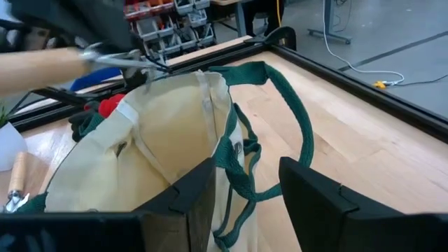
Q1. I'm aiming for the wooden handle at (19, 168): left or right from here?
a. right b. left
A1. b

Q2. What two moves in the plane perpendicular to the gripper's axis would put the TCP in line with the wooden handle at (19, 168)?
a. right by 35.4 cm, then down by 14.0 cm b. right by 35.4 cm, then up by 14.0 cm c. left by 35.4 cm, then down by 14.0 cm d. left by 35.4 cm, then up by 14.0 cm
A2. c

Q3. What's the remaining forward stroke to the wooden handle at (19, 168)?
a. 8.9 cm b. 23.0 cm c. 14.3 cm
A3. b

